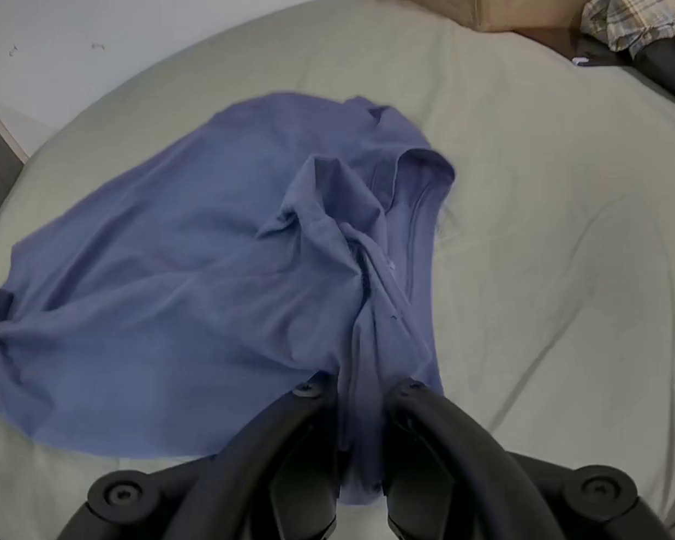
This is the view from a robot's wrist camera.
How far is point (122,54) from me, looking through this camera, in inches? Approx. 27 in.
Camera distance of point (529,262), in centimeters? Approx. 17 cm.
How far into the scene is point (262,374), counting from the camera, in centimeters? Approx. 19 cm.
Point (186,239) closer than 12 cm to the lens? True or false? False.
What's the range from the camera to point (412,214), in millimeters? Approx. 224 mm.
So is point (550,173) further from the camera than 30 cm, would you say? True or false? False.
